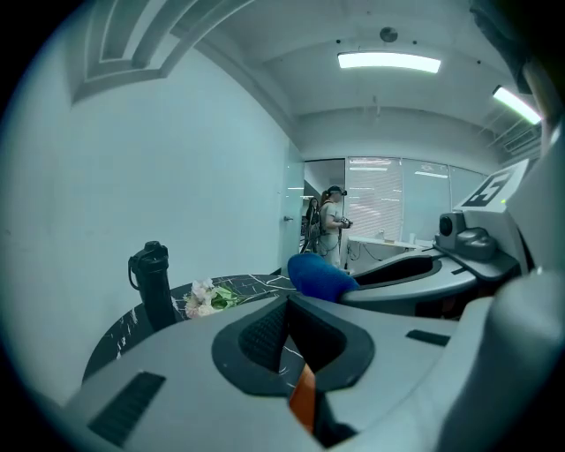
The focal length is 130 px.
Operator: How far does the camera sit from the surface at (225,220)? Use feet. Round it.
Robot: roughly 4 feet
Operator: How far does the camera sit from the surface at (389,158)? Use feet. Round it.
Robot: roughly 7 feet
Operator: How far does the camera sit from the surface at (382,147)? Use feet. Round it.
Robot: roughly 7 feet
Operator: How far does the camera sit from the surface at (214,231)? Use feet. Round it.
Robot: roughly 4 feet
